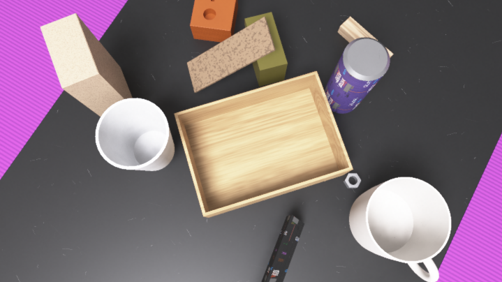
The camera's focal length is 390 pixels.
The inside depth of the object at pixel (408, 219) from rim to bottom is 9 centimeters.
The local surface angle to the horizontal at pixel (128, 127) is 82 degrees.
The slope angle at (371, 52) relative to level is 0 degrees.
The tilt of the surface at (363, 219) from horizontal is 89 degrees.
